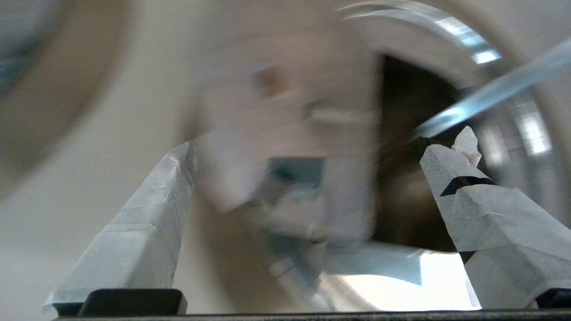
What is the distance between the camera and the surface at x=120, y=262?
About 67 mm.
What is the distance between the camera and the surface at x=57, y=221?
About 127 mm.
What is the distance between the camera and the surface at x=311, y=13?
About 188 mm.
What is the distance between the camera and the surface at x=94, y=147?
About 140 mm.
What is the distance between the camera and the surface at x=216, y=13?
About 176 mm.
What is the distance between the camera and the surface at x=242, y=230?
About 152 mm.
